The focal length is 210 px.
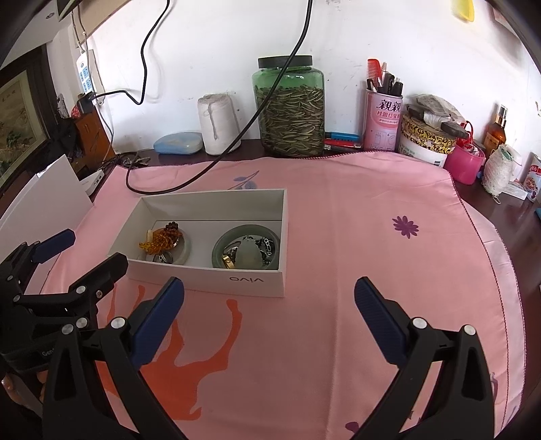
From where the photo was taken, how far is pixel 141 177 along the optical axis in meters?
0.36

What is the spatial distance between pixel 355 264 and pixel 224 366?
0.15m

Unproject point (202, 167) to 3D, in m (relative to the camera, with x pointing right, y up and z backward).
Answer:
(-0.116, 0.094, -0.341)

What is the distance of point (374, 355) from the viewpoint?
124 mm

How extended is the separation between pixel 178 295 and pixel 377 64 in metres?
0.40

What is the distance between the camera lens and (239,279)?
6.09 inches

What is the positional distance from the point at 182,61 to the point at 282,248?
16.82 inches

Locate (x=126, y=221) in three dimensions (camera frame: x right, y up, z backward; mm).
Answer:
(-166, 0, -202)

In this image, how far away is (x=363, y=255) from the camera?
19.2 cm

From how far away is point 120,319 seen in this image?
0.06m

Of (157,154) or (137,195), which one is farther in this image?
(157,154)

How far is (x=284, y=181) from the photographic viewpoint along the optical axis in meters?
0.29

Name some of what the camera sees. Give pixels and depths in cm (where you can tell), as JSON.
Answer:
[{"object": "black cable", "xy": [190, 181]}, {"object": "green jade bangle", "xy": [220, 245]}, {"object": "white open box", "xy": [210, 279], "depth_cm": 16.2}, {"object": "amber bead string", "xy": [158, 238]}, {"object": "pale bangle", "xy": [184, 252]}]

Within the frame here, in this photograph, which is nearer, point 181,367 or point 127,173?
point 181,367

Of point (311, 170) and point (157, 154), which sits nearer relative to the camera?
point (311, 170)

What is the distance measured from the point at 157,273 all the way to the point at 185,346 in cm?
7.2

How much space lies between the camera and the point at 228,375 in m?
0.13

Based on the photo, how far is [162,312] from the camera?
3.15 inches
